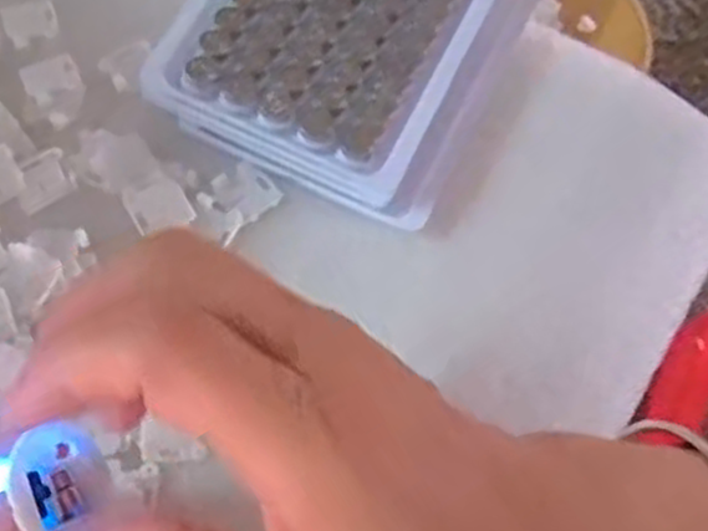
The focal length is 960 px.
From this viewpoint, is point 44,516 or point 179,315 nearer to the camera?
point 179,315

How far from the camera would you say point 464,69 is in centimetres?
36.4

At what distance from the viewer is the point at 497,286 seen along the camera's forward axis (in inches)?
13.34

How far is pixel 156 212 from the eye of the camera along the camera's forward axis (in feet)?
1.087

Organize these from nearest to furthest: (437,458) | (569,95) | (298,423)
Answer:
(298,423), (437,458), (569,95)

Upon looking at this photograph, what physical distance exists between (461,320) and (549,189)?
2.51 inches

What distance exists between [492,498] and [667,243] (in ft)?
0.614

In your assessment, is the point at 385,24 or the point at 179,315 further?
the point at 385,24

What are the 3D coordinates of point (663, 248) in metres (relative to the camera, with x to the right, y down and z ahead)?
(0.114, -0.006, 0.364)

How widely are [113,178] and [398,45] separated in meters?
0.113

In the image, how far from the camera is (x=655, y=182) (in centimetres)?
37.2

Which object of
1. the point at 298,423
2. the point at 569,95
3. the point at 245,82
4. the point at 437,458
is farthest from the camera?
the point at 569,95

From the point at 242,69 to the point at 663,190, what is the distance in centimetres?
16.5

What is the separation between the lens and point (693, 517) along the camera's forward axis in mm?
238

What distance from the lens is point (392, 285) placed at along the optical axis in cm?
33.3

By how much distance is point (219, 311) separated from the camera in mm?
192

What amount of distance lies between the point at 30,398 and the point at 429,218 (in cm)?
18.5

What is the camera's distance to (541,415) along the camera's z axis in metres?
0.326

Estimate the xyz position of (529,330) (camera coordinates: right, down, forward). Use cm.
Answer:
(6.1, 2.3, 33.8)

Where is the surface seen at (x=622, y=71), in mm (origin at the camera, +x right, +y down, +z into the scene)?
(103, -75, 380)

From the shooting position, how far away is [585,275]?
1.152 ft

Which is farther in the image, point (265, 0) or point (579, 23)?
point (579, 23)

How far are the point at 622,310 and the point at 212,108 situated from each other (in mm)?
162
